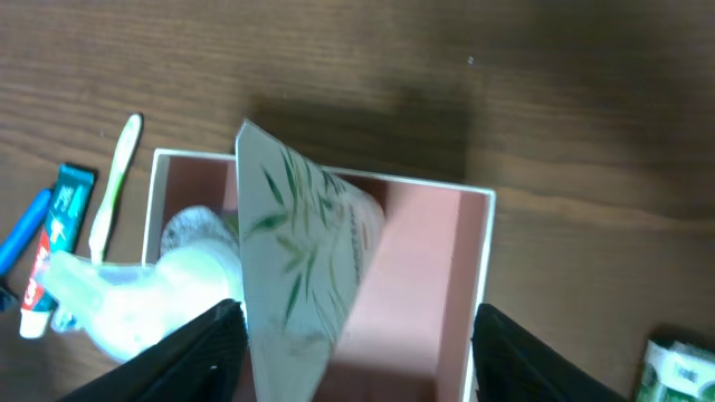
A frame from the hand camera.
fingertip plane to the toothbrush seen at (127, 140): 8.7 inches.
side offset the toothbrush seen at (127, 140): Left: 7.5 inches.
